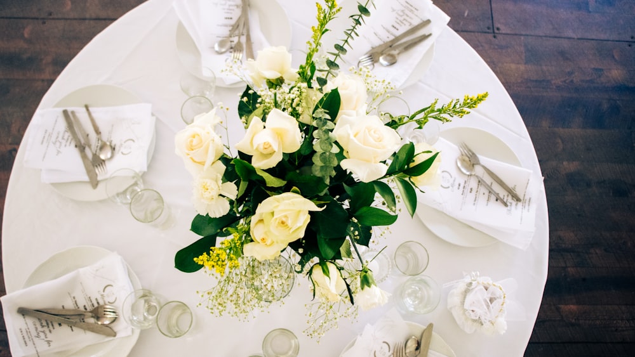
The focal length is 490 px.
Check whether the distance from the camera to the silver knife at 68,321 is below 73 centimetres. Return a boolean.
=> False
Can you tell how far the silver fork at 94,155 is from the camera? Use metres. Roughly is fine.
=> I'd say 1.21 metres.
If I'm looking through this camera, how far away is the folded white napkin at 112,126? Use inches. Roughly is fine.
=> Around 49 inches.
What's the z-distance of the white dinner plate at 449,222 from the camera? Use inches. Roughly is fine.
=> Depth: 48 inches.
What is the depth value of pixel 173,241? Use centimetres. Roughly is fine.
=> Somewhere near 119 centimetres.
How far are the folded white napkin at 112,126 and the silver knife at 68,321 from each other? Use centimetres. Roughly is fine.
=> Looks like 47 centimetres.
